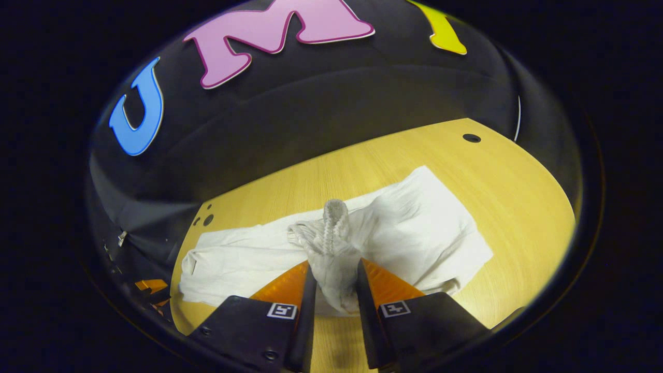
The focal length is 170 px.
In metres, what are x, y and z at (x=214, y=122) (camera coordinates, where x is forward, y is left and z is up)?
(0.277, 0.271, 0.179)

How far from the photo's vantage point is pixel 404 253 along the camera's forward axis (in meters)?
0.163

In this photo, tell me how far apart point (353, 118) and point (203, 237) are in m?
0.585

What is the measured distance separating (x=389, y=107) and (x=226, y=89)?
37.8cm

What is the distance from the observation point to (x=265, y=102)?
0.926 ft

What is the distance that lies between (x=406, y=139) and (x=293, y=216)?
0.379m

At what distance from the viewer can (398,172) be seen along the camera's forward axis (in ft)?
1.117

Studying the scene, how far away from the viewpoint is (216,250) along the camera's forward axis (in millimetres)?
306

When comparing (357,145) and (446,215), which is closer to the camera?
(446,215)

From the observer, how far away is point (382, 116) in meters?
0.370

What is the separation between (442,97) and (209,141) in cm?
64.4

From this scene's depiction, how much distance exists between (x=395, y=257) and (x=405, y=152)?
310mm

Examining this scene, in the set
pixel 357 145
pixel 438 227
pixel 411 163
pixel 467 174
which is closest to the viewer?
pixel 438 227

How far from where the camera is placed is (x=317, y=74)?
0.254 m

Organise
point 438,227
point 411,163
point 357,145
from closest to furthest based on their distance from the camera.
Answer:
point 438,227 → point 411,163 → point 357,145

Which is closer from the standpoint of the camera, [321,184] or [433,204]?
[433,204]

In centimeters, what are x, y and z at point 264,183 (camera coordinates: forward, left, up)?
(48.0, 20.9, 2.5)

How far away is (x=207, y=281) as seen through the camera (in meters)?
0.246

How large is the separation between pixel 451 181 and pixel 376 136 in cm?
24.8

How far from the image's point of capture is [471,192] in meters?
0.231

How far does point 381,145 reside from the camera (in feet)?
1.411

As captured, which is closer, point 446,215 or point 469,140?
point 446,215

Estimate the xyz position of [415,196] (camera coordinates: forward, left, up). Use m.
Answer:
(0.223, -0.122, -0.009)
